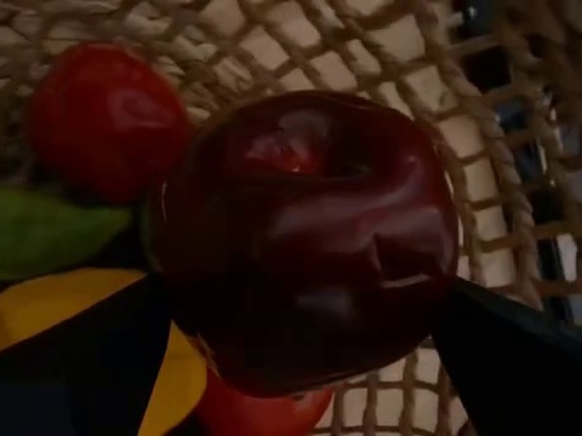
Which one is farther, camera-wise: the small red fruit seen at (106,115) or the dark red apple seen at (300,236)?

The small red fruit.

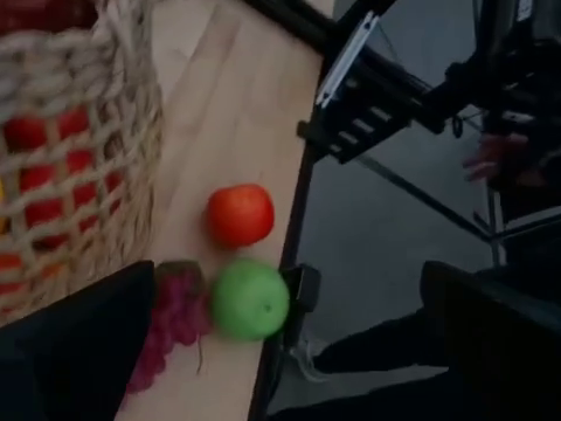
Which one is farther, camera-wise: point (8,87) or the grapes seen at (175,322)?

The grapes seen at (175,322).

